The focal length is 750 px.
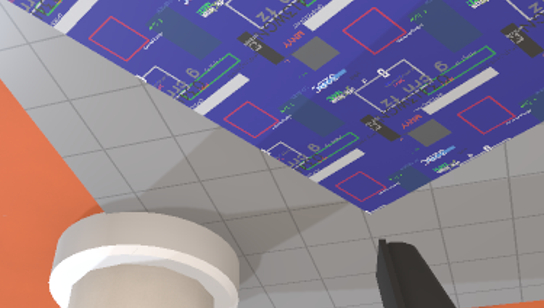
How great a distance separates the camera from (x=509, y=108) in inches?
9.42

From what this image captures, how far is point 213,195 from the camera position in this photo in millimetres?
323

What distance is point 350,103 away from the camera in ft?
0.780

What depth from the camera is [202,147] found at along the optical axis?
29.8cm

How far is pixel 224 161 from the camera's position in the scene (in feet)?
1.000

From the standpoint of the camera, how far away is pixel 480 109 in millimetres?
240
